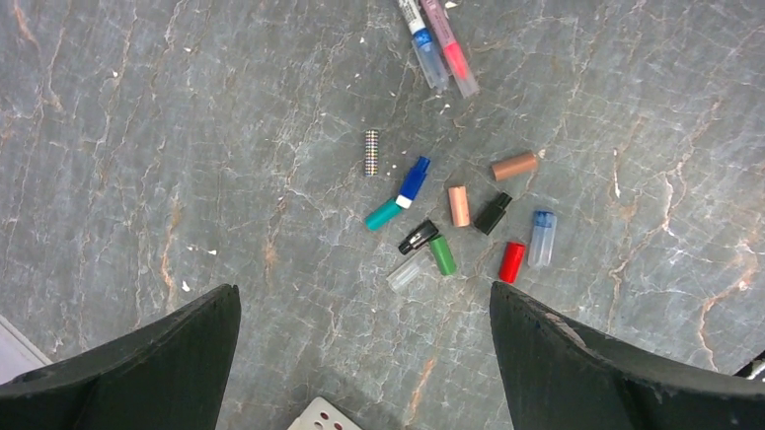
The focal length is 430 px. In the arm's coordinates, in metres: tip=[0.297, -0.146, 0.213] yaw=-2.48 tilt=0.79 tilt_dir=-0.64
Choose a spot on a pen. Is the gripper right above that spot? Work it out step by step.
Pen: pixel (468, 86)
Spot straight below the gripper: (430, 232)
Offset right in the picture ≈ 0.027 m
Offset up in the picture ≈ 0.108 m
Picture right, in the arm's axes = (cos(yaw), sin(yaw)) = (cos(-2.48), sin(-2.48)) = (-0.789, -0.614)
Picture up, in the arm's axes = (-sin(yaw), cos(yaw)) = (0.614, -0.789)
Move = offset right × picture right + offset up × picture up = 0.027 × (-0.789, -0.614) + 0.108 × (0.614, -0.789) = (0.045, -0.102) m
Goal = tip + move = (0.297, -0.146) + (0.045, -0.102) = (0.342, -0.248) m
Distance to move = √(0.045² + (-0.102)²) = 0.111 m
Lined up (within 0.02 m)? 0.111 ≥ 0.02, so no
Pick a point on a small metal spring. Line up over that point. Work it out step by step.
Small metal spring: pixel (372, 135)
Spot straight below the gripper: (430, 232)
Offset right in the picture ≈ -0.046 m
Offset up in the picture ≈ 0.075 m
Picture right, in the arm's axes = (cos(yaw), sin(yaw)) = (cos(-2.48), sin(-2.48)) = (-0.789, -0.614)
Picture up, in the arm's axes = (-sin(yaw), cos(yaw)) = (0.614, -0.789)
Move = offset right × picture right + offset up × picture up = -0.046 × (-0.789, -0.614) + 0.075 × (0.614, -0.789) = (0.082, -0.031) m
Goal = tip + move = (0.297, -0.146) + (0.082, -0.031) = (0.379, -0.177) m
Distance to move = √(0.082² + (-0.031)²) = 0.088 m
Lined up already (within 0.02 m)? 0.088 ≥ 0.02, so no
